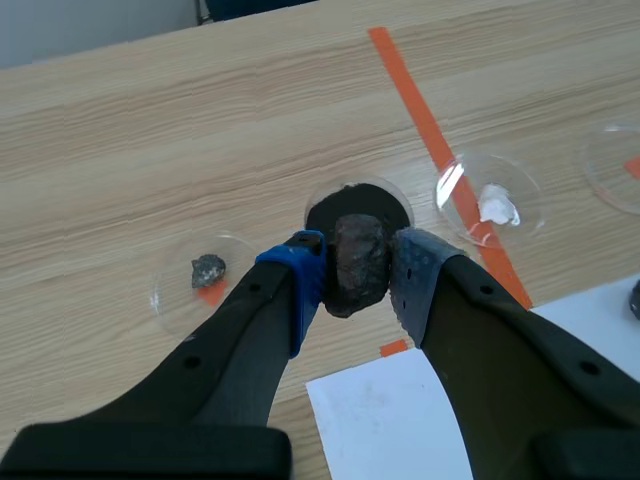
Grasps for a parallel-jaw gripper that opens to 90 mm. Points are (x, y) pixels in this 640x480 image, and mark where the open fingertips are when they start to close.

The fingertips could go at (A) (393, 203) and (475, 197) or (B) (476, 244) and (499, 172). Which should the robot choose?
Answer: B

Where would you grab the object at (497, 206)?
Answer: [[466, 210], [520, 205]]

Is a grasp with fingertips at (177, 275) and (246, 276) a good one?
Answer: Yes

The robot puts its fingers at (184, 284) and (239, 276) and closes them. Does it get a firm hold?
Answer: Yes

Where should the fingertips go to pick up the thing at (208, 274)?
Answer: [[183, 298], [237, 257]]

